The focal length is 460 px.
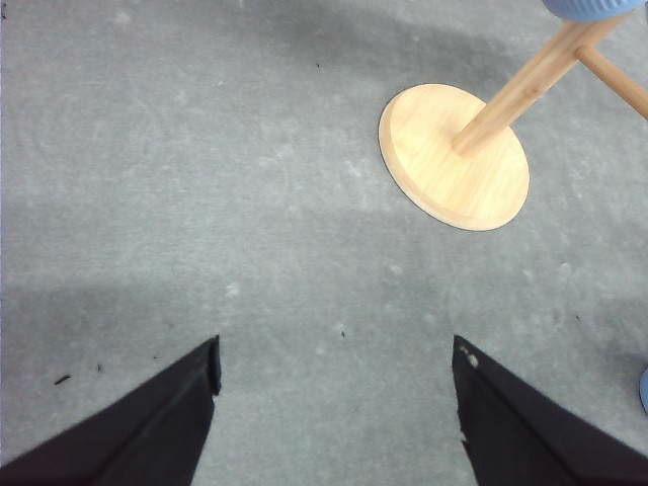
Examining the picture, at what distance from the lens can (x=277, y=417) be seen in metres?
0.28

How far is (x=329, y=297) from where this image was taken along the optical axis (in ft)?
1.06

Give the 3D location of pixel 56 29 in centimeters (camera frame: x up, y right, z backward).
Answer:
(15.5, -20.5, -33.5)

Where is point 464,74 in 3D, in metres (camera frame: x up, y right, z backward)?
(0.177, 0.134, -0.486)

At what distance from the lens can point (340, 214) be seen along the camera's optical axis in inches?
14.03

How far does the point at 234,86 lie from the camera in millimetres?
371

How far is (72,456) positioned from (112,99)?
12.24 inches

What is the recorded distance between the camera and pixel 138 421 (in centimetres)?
8.5

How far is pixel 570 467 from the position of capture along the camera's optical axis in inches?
2.89

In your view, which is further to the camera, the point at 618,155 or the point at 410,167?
the point at 618,155

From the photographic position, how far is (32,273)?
264 mm

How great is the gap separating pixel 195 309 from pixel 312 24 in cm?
29.4

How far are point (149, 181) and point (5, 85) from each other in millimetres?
112

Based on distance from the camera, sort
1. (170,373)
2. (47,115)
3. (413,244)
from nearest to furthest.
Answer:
(170,373), (47,115), (413,244)

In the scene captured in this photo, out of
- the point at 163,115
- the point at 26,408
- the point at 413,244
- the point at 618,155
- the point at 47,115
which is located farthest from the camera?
the point at 618,155

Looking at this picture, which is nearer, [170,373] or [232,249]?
[170,373]

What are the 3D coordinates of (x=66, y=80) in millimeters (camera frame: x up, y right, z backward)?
(113, -188, -322)

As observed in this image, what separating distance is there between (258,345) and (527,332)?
21.8cm

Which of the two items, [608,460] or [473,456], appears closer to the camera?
[608,460]

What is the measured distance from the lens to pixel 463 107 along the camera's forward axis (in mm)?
443

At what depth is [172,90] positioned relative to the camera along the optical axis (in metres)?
0.35

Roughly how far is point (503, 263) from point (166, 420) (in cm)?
35.1

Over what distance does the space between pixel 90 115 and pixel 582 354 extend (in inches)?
16.46
